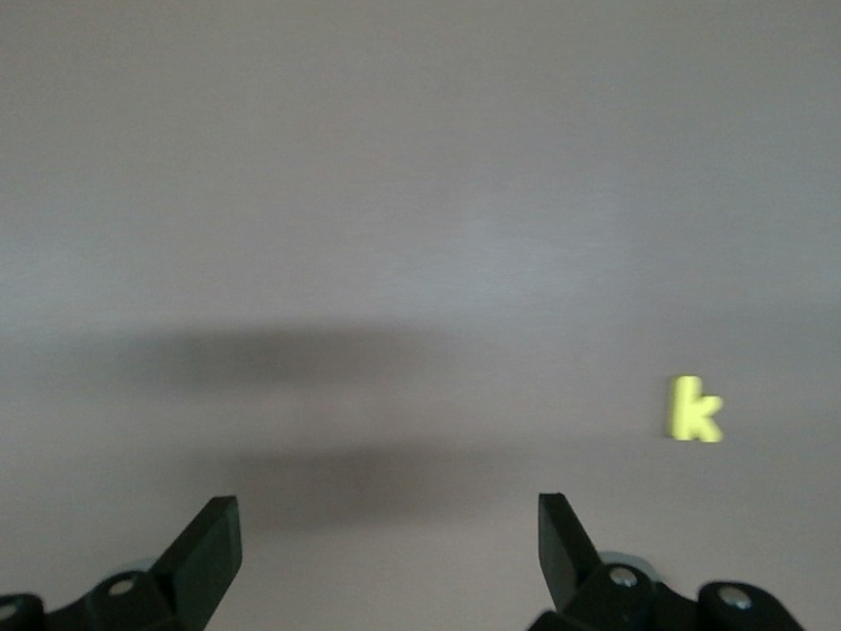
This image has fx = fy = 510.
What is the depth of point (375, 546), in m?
0.259
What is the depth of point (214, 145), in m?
0.253
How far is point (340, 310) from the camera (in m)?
0.256
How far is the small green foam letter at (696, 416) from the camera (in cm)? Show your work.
Real size: about 3.0 cm
Opposite edges: (695, 438), (699, 379)
Apparent size = sqrt((699 - 695)^2 + (438 - 379)^2) = 59 px
Depth = focal length * real size / apparent size = 510 * 3.0 / 59 = 25.9 cm
